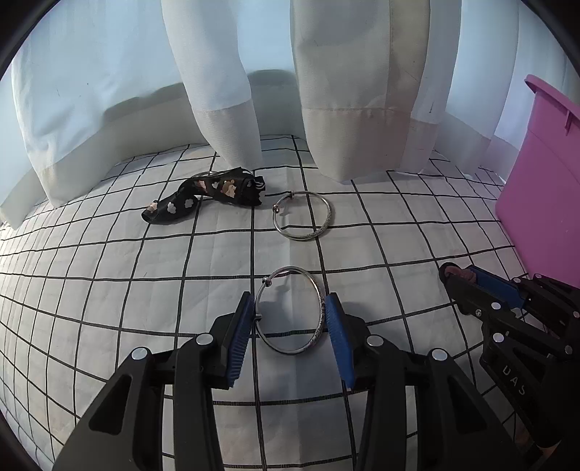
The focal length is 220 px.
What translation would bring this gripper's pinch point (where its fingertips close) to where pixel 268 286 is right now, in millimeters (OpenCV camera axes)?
(-13, -8, 3)

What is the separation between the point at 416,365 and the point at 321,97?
0.180m

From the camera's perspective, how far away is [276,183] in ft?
0.639

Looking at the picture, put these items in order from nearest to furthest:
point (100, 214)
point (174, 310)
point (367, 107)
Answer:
point (174, 310) → point (367, 107) → point (100, 214)

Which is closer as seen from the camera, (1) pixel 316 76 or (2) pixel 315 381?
(2) pixel 315 381

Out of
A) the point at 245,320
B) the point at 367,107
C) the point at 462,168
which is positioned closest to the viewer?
the point at 245,320

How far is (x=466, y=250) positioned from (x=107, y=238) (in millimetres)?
326

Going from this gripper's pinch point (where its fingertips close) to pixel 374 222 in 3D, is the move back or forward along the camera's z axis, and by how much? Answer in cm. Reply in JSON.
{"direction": "forward", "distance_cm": 3.9}

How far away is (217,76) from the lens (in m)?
0.132

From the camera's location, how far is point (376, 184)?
0.657 ft

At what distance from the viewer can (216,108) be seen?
15.2 cm

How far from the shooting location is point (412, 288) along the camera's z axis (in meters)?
0.133

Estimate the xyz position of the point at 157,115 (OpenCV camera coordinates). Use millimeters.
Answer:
(-169, -161, 213)

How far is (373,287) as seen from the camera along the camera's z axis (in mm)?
134

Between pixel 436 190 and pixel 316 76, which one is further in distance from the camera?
pixel 436 190

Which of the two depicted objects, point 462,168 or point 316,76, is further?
point 462,168

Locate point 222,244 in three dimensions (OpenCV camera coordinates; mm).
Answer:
(-48, 2, 153)

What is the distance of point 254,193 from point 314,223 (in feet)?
0.169

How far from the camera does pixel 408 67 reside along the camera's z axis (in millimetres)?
121

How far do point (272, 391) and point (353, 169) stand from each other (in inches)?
7.28

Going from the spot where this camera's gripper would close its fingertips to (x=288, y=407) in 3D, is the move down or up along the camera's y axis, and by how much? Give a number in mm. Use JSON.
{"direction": "down", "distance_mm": 49}

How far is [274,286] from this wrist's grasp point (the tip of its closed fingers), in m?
0.012

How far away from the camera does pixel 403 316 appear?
0.121m

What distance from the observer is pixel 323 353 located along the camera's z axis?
0.109m

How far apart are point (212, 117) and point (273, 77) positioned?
0.348ft

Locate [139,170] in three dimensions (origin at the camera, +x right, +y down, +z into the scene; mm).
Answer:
(-187, -89, 221)

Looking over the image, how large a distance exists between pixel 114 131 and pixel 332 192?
0.988 ft
